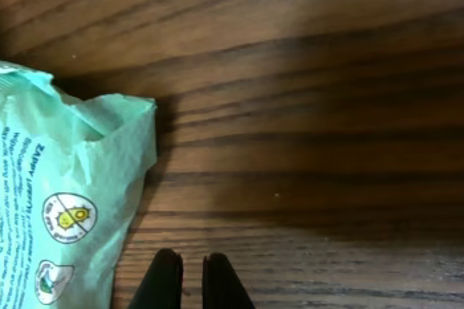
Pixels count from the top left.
- In the wrist cam view, is the green packet @ (27, 159) up or down from where the gripper points, and by how much? Answer in centimetres. Just the number. Count down as positive.
= -2
- How far must I translate sideways so my jaws align with the green packet @ (27, 159)? Answer in centimetres. Just the number. Positive means right.
= -4
